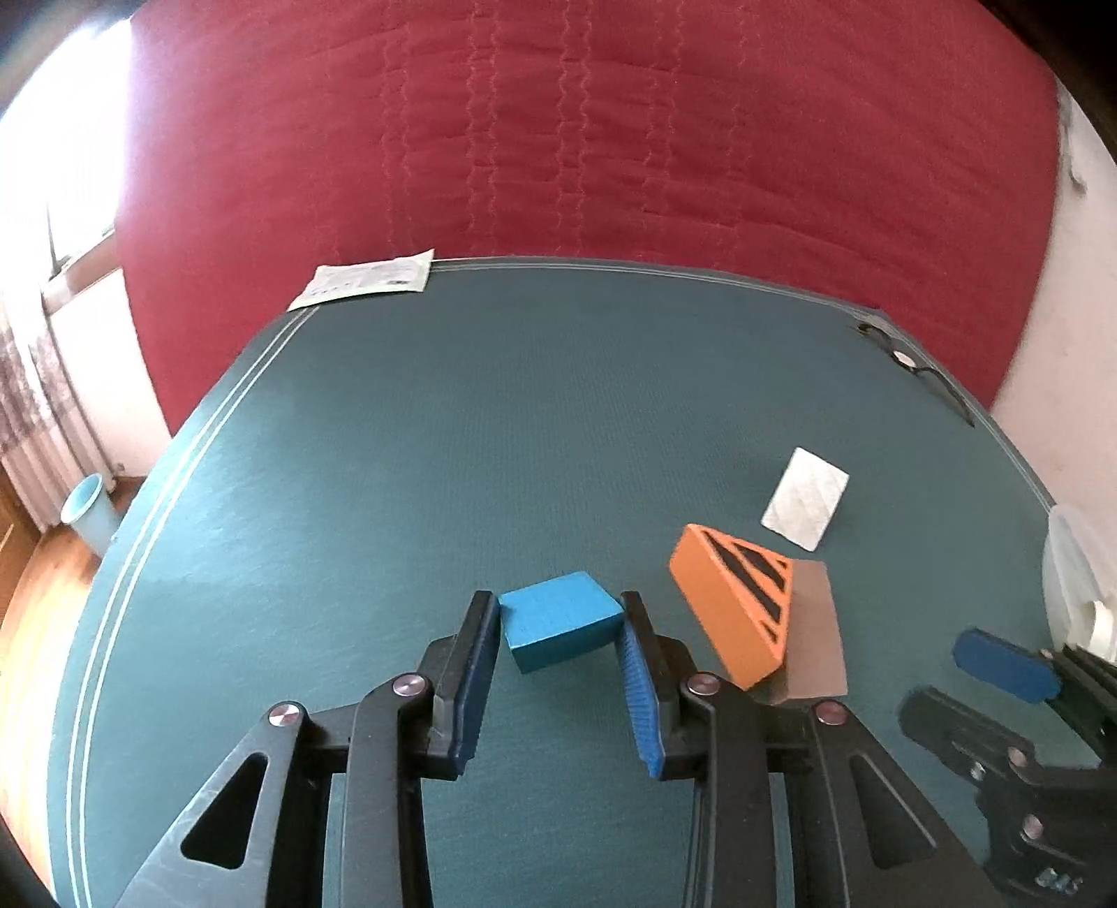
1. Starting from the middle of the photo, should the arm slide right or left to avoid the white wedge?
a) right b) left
b
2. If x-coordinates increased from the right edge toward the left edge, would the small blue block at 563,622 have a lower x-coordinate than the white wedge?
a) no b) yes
a
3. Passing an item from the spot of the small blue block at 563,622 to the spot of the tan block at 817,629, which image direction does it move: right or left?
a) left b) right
b
